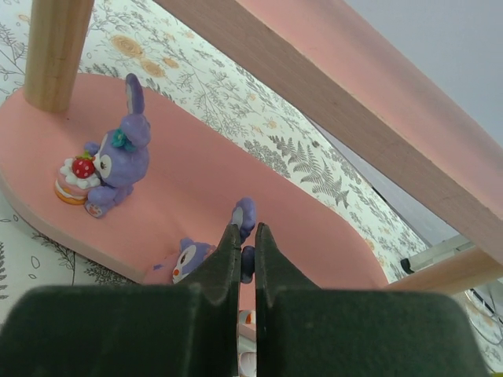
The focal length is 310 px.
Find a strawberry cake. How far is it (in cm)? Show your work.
Position in the image: (77, 177)
Opposite edges: (62, 166), (89, 189)
Size in pixels = sqrt((89 - 62)**2 + (189 - 166)**2) = 35 px
True size ~ 2.0 cm
Distance = focal length * true size / size in pixels = 310 * 2.0 / 35 = 17.7 cm
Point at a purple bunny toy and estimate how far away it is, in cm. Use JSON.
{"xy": [121, 157], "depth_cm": 17.5}
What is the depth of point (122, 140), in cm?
17.1
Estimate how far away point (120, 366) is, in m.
0.029
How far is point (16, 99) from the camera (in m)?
0.216
